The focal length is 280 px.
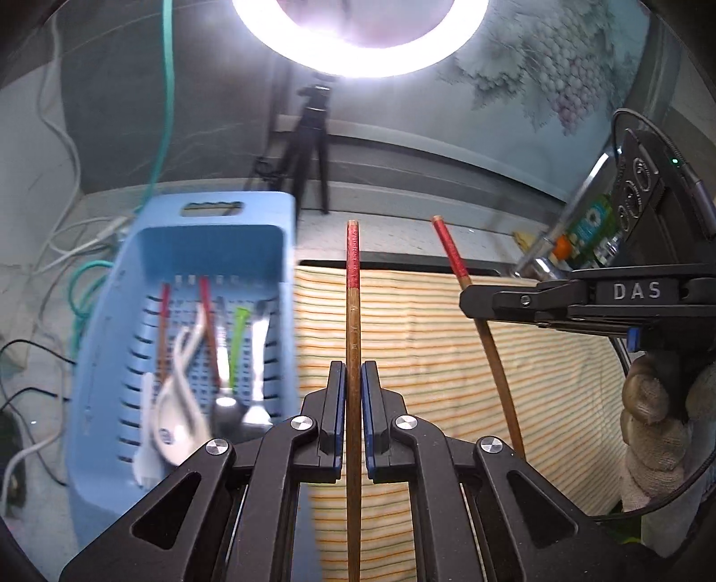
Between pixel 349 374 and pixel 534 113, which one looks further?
pixel 534 113

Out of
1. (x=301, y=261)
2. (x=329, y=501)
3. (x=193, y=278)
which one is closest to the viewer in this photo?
(x=329, y=501)

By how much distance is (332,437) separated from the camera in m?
0.074

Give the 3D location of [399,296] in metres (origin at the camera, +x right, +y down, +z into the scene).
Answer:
(0.050, -0.002, 0.295)

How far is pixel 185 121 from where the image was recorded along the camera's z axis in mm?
266

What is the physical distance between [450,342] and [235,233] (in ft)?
0.803

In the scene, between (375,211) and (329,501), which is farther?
(375,211)

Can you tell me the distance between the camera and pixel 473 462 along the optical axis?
0.208 ft

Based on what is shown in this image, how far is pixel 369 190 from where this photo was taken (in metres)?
0.405

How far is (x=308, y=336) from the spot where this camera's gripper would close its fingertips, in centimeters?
11.6

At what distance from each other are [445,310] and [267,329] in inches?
7.56

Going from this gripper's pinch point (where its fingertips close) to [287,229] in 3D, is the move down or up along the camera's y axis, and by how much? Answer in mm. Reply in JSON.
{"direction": "up", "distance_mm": 100}

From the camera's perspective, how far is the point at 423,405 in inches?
8.81

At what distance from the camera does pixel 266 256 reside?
0.277 meters

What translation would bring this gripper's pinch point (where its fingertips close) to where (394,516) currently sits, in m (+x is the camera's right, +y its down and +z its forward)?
(0.032, 0.130, 0.027)

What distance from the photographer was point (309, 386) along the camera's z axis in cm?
21.4

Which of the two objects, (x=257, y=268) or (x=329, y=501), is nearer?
(x=329, y=501)

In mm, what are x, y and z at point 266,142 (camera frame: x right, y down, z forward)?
(-121, -218, 329)

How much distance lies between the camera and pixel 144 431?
0.553ft

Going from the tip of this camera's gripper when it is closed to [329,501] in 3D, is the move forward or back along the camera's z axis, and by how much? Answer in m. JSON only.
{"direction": "forward", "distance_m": 0.028}

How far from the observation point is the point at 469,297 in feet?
0.452

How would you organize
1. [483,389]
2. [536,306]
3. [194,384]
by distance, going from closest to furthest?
[536,306] < [194,384] < [483,389]

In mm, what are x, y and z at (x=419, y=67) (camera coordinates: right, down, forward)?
(72, -253, 217)

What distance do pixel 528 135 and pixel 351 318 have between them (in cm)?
55.6

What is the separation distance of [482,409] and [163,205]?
39.9 cm

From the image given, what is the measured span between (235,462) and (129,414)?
20.6 cm

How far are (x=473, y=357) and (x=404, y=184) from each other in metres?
0.293
